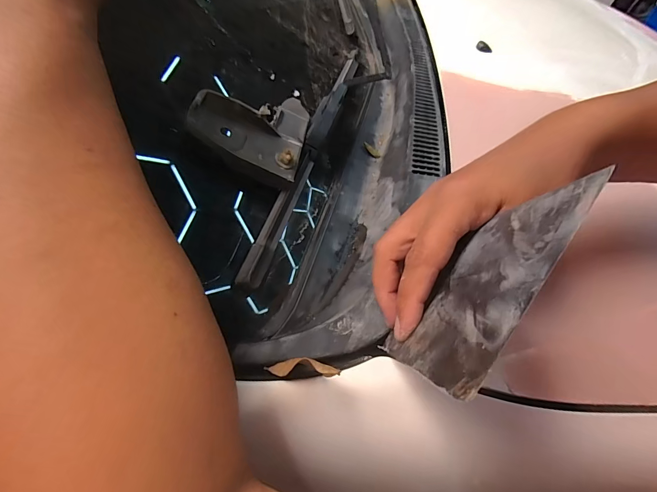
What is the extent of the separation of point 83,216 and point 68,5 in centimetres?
10.9

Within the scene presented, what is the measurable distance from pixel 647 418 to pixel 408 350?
21.7 cm

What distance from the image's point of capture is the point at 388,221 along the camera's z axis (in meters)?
0.314

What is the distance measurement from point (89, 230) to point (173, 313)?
43mm

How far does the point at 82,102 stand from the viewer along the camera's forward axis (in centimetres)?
15.0

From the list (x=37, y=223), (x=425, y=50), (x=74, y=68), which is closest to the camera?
(x=37, y=223)

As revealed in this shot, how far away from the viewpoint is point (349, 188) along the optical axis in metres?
0.341

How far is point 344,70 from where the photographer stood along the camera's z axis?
1.512 feet

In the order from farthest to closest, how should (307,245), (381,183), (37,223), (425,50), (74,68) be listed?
(425,50) > (381,183) > (307,245) > (74,68) > (37,223)

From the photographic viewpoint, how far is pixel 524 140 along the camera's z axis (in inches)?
8.26

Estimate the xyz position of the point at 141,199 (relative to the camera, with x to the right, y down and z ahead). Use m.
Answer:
(-0.082, -0.020, 0.155)

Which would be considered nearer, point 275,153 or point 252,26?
point 275,153

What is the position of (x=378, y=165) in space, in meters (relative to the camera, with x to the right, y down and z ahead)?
(0.055, -0.088, 0.385)

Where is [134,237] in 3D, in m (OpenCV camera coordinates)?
(-0.077, -0.003, 0.140)

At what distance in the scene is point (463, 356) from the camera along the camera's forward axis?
0.133 meters

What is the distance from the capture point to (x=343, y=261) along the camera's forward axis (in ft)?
0.974

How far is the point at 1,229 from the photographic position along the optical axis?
0.385 feet

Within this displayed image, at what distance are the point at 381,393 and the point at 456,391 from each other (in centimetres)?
9.5

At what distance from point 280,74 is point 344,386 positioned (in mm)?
319

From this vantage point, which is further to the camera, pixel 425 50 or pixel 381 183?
pixel 425 50

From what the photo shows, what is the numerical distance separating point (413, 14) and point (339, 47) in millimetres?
170

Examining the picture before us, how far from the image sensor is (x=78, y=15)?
0.538ft

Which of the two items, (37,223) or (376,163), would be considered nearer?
(37,223)
